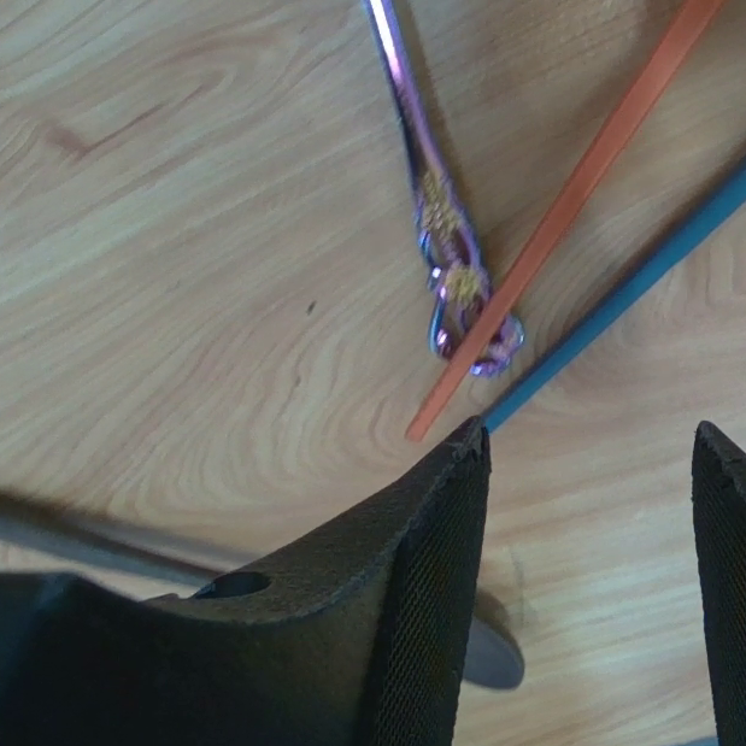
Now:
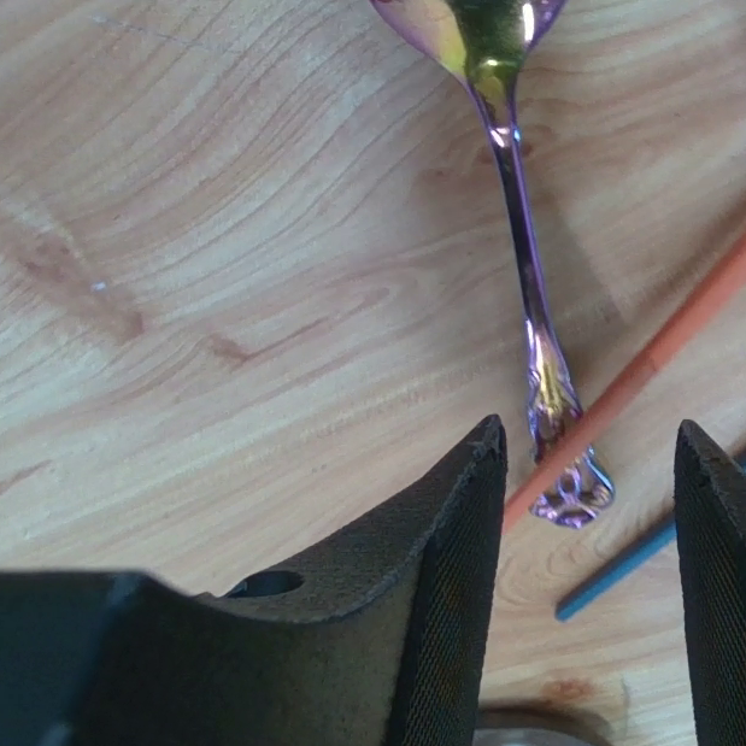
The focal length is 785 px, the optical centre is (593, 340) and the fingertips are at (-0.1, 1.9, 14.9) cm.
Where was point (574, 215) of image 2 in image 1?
out of view
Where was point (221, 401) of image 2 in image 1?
[65, 202]
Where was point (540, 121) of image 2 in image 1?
out of view
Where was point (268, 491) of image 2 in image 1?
[125, 310]
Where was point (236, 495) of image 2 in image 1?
[93, 315]
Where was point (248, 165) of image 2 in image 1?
out of view
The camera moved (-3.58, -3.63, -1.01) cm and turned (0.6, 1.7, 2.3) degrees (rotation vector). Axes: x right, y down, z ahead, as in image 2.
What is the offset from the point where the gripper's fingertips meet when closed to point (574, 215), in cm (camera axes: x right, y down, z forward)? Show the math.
In image 1: out of view, so can't triangulate
Estimated depth ≈ 14.7 cm
Right of the camera = (x - centre x) · depth / focal length = (574 - 593) · 14.7 / 785 = -0.4 cm
Down from the camera = (y - centre y) · depth / focal length = (215 - 340) · 14.7 / 785 = -2.3 cm
From the fingertips = (right, down, depth) - fingertips = (-0.4, -2.3, 14.7) - (-0.1, 1.9, 14.9) = (-0.3, -4.2, -0.2) cm
Would the fingertips close on that exact spot? no
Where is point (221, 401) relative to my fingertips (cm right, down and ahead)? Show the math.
In image 1: (65, 202)
Lens distortion: small
With the camera's turn undone = (65, 202) rotated by (-0.6, -1.7, -2.3) degrees = (26, 230)
Disparity in x = 26 - 221 = -195 px
Pixels from centre = 26 - 593 = -567 px
Depth = (focal length · move right - pixels from centre · move ahead) / disparity = (785 · (-3.58) - (-567) · (-1.01)) / (-195) = (-2810.3 - 572.67) / (-195) = -3382.97 / (-195) = 17.3 cm
Right of the camera = (x - centre x) · depth / focal length = (221 - 593) · 17.3 / 785 = -8.2 cm
Down from the camera = (y - centre y) · depth / focal length = (401 - 340) · 17.3 / 785 = 1.3 cm
From the fingertips = (right, down, depth) - fingertips = (-8.2, 1.3, 17.3) - (-0.1, 1.9, 14.9) = (-8.1, -0.6, 2.4) cm
Would the fingertips close on that exact spot? no
